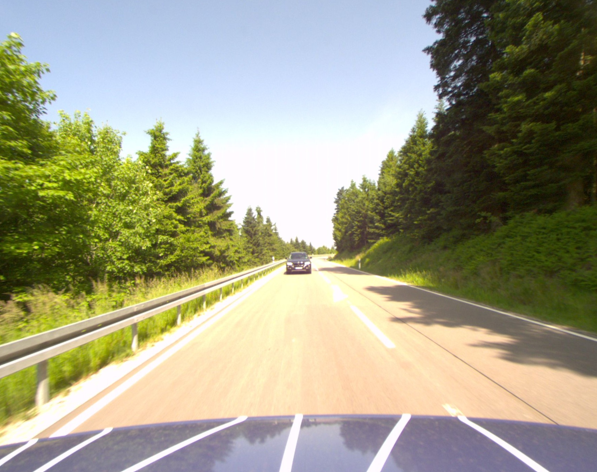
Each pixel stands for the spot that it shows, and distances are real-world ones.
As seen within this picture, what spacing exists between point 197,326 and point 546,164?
1403 centimetres

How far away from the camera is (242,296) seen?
13269 mm

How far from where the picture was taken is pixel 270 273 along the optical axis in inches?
1060

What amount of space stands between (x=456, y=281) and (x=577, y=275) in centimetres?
540

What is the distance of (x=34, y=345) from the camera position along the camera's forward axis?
422cm

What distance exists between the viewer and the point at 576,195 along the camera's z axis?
524 inches

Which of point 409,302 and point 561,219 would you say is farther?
point 561,219

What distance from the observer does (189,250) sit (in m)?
23.8

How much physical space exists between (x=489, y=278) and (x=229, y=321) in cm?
993

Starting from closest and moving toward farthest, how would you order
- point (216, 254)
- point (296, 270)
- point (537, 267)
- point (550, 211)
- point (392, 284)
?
point (537, 267)
point (550, 211)
point (392, 284)
point (296, 270)
point (216, 254)

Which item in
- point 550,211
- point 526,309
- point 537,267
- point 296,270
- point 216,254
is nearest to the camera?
point 526,309

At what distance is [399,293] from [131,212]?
1580 cm

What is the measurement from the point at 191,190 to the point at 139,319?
63.6 feet

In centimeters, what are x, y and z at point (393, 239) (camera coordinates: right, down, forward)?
(1075, 48, 3610)

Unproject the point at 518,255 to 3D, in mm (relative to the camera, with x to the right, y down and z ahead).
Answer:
(8012, 727, 11546)

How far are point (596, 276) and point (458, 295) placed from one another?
13.3ft

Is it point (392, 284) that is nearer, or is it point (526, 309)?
point (526, 309)

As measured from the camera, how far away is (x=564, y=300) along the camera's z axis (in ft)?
28.8

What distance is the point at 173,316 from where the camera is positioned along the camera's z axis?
745 cm

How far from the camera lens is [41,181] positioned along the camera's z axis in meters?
7.42

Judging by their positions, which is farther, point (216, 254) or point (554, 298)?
point (216, 254)

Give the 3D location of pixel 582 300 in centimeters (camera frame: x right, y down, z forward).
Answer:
(748, 170, 825)

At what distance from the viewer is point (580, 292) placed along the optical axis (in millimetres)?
8563
